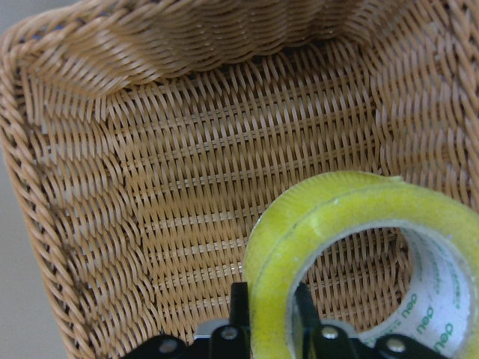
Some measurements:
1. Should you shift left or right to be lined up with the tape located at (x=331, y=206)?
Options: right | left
right
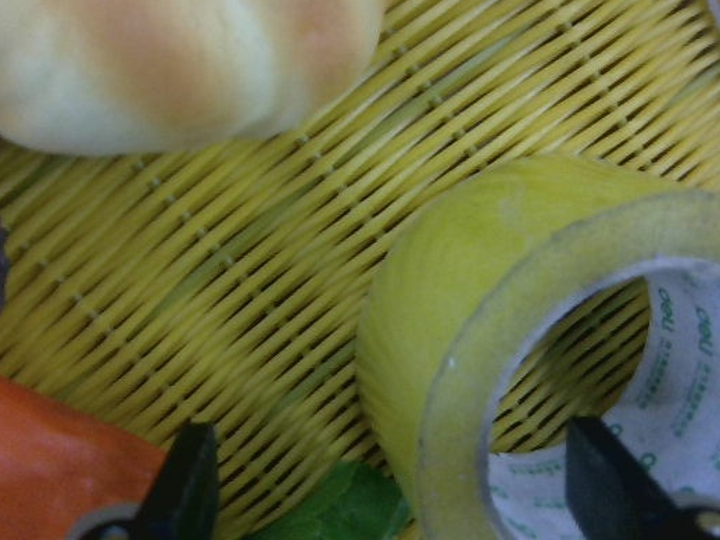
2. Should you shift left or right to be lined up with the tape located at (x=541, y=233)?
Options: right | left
right
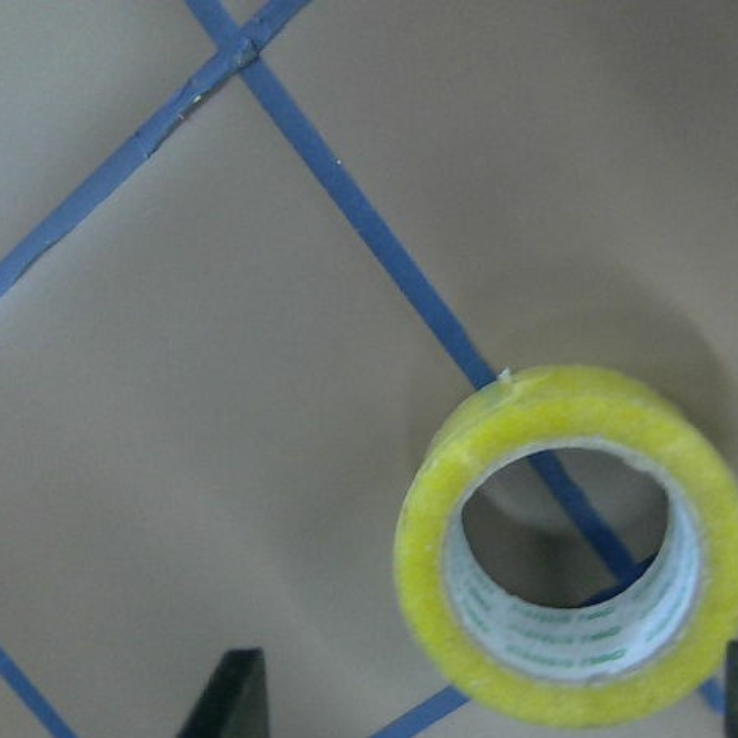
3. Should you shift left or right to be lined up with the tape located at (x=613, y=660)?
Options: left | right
right
